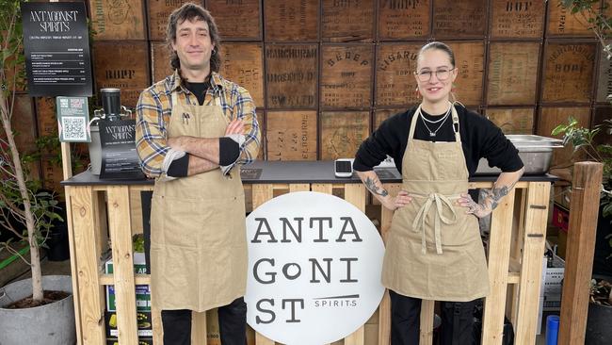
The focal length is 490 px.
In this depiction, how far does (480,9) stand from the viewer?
4.09 meters

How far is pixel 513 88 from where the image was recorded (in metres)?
4.23

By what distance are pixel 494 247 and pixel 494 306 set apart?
31 centimetres

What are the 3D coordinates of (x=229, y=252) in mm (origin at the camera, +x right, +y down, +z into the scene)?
(-325, 337, 2055)

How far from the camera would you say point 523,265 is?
7.91 feet

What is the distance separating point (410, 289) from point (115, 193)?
1.43m

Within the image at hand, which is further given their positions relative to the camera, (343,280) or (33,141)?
(33,141)

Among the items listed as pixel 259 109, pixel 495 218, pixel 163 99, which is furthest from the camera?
pixel 259 109

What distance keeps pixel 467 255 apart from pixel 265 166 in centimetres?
120

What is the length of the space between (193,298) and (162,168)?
0.57 m

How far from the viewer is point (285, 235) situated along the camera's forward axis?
2395mm

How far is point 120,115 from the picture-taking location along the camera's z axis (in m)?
2.35

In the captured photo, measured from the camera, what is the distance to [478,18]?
4098 mm

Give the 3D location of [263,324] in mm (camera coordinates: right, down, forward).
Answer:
(-216, 767, 2447)

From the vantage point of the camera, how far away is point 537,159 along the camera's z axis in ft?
7.68

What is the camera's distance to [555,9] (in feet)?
13.5

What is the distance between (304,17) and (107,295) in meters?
2.71

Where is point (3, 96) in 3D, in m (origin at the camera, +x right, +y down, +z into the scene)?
(-1.67, -0.42, 2.68)

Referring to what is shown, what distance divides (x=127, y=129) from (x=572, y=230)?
213 centimetres

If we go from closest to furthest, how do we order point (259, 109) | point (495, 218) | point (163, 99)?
point (163, 99) → point (495, 218) → point (259, 109)

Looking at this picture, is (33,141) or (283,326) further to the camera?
(33,141)

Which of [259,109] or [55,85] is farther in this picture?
[259,109]

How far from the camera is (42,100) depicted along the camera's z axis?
13.7 feet
